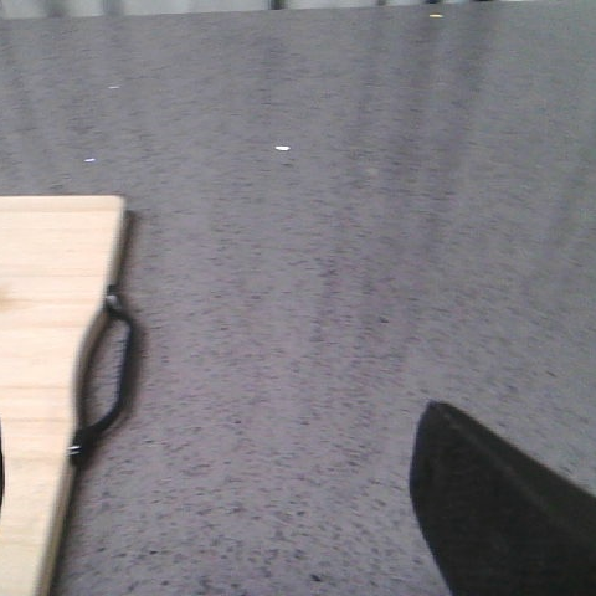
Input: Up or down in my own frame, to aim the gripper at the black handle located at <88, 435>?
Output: Down.
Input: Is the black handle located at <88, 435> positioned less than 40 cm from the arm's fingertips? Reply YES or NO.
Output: YES.
